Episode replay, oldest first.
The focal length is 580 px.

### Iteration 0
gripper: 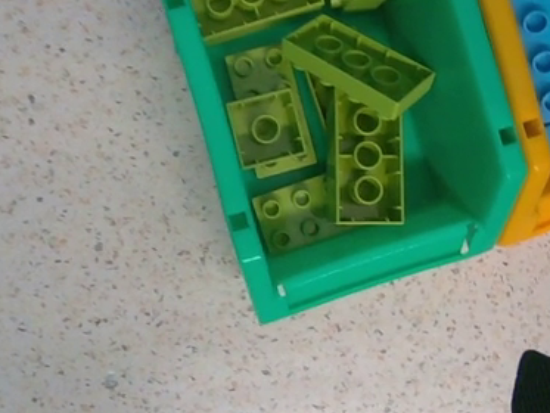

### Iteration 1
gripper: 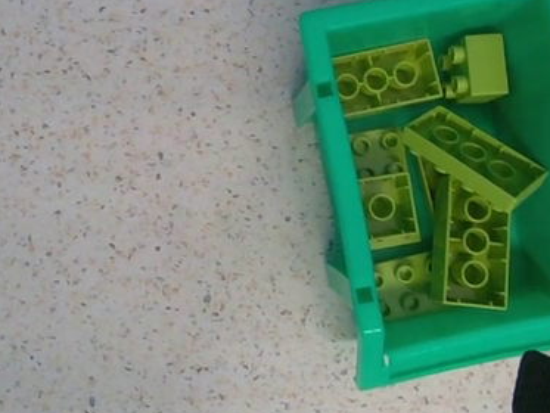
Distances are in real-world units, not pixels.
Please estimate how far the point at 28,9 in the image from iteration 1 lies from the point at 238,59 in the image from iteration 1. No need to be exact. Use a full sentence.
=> In the real scene, the point at 28,9 in the image from iteration 1 and the point at 238,59 in the image from iteration 1 are separated by 12 centimetres, point to point.
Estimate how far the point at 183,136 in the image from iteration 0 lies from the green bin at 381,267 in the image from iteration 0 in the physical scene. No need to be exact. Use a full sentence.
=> As the crow flies, the green bin at 381,267 in the image from iteration 0 to the point at 183,136 in the image from iteration 0 is 12 centimetres.
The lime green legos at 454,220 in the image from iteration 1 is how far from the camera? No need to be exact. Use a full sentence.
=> The lime green legos at 454,220 in the image from iteration 1 appears at a camera distance of 30 centimetres.
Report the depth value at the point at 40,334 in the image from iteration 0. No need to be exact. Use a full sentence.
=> The point at 40,334 in the image from iteration 0 has a depth from the camera of 29 centimetres.
